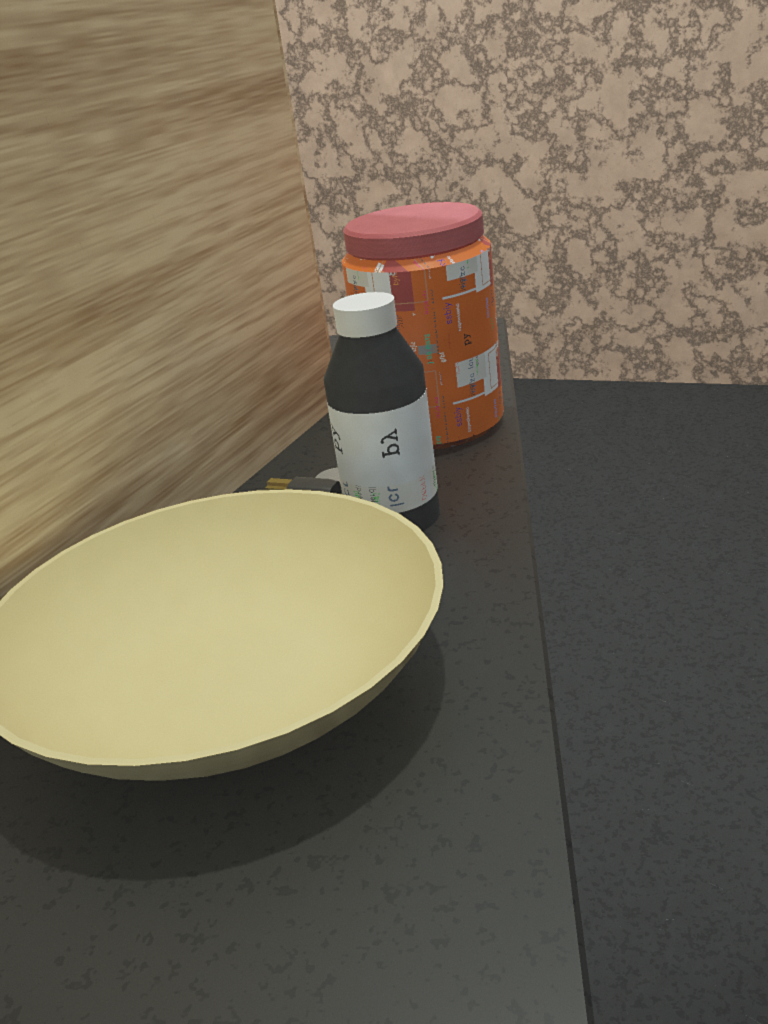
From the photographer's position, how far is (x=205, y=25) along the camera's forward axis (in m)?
0.51

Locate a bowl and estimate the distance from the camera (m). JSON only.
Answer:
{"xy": [212, 633], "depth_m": 0.438}

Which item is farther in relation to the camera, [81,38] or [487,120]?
[487,120]

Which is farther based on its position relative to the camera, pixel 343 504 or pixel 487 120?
pixel 487 120

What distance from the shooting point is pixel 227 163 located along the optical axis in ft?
1.77

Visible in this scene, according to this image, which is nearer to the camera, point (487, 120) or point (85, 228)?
point (85, 228)

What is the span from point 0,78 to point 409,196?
100.31 inches

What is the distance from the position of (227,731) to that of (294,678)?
38 millimetres

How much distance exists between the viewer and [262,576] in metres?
0.46

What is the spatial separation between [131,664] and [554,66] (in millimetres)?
2471

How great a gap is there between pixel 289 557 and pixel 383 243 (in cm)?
19.1

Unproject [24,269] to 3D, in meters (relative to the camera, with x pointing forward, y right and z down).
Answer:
(0.418, -0.156, -0.105)

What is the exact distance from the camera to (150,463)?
0.51m

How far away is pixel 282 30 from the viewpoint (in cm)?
273.4

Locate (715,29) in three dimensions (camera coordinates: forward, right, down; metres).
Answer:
(2.317, 0.799, -1.162)

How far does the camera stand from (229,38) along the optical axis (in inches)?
20.84

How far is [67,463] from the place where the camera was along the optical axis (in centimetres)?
45.2

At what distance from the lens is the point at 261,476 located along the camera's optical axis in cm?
59.0
